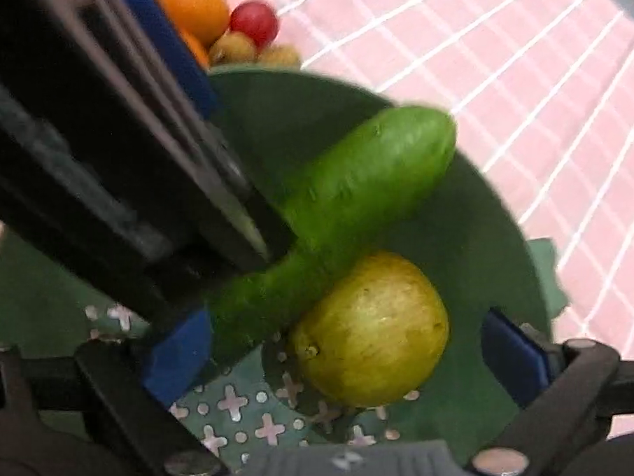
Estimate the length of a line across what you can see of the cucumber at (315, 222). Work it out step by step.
Real size ≈ 3.3 cm
Opposite edges: (289, 194), (355, 263)
Size in pixels = sqrt((355 - 289)^2 + (263 - 194)^2) = 95 px
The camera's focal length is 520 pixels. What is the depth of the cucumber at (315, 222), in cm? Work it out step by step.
Depth = focal length * real size / size in pixels = 520 * 3.3 / 95 = 18.1 cm
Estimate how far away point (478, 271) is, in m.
0.21
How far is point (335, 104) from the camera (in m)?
0.20
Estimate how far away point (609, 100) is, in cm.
39.8
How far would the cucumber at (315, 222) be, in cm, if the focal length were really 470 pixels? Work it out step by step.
Depth = focal length * real size / size in pixels = 470 * 3.3 / 95 = 16.3 cm
